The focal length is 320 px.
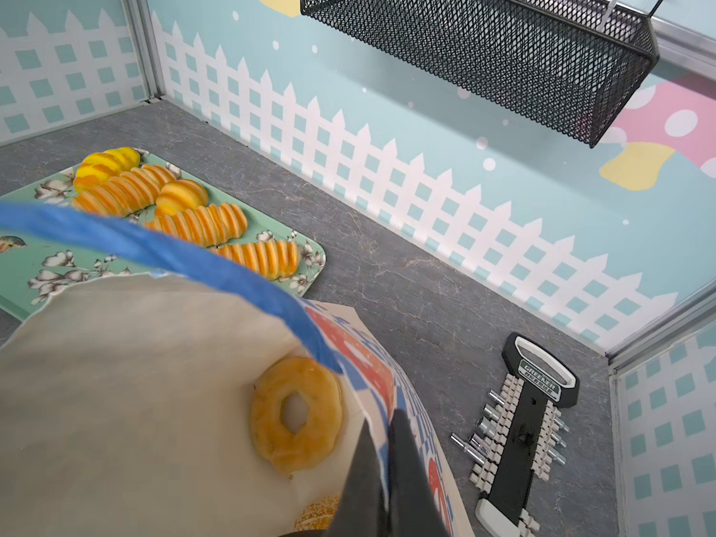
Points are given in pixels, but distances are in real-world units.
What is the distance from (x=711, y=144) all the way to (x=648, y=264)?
18.5cm

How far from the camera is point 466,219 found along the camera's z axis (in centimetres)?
60.2

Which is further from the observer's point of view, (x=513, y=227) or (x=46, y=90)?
(x=46, y=90)

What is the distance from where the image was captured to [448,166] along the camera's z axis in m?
0.563

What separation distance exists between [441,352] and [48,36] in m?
0.906

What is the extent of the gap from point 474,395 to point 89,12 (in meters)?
0.989

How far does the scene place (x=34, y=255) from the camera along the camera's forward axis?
483mm

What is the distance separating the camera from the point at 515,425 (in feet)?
1.465

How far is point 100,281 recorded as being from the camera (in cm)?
10.1

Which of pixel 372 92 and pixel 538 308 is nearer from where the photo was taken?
pixel 372 92

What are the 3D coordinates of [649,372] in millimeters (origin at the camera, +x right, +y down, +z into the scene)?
(517, 173, 525)

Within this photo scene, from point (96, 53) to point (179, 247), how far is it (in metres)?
0.933

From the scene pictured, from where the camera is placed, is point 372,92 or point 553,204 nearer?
point 553,204

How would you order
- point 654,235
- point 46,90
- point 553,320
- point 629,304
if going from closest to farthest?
point 654,235, point 629,304, point 553,320, point 46,90

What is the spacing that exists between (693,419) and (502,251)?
13.83 inches

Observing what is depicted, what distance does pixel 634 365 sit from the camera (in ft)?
1.830

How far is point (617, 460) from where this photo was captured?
0.465 meters

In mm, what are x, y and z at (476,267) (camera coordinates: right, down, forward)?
(252, -4, 651)

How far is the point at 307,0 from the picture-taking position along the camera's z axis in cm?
36.9

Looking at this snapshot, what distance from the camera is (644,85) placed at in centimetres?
36.7

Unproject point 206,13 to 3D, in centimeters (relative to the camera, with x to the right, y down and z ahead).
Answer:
(-30.1, -48.3, 65.0)

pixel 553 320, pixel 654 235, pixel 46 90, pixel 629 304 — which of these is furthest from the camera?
pixel 46 90

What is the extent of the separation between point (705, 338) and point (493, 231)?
0.352 m
